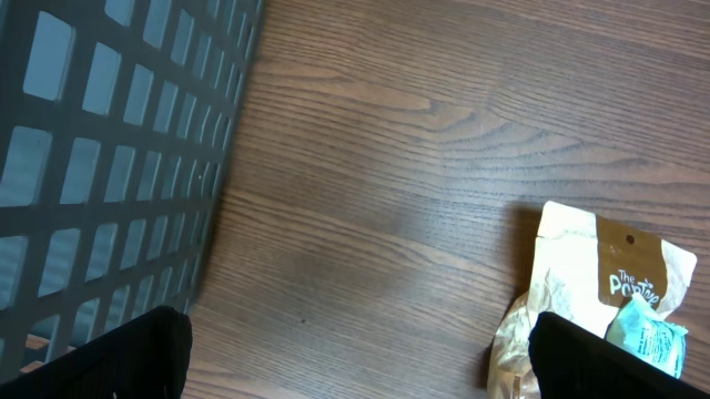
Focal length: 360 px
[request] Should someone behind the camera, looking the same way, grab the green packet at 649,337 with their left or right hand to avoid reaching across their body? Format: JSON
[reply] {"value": "right"}
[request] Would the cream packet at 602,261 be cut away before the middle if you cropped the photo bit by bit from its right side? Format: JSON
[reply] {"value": "yes"}
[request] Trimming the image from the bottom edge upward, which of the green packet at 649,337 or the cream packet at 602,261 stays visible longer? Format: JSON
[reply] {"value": "the cream packet"}
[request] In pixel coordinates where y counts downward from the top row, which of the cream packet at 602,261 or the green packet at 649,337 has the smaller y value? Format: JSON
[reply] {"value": "the cream packet"}
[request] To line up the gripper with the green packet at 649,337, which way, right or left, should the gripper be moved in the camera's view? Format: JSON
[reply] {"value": "right"}
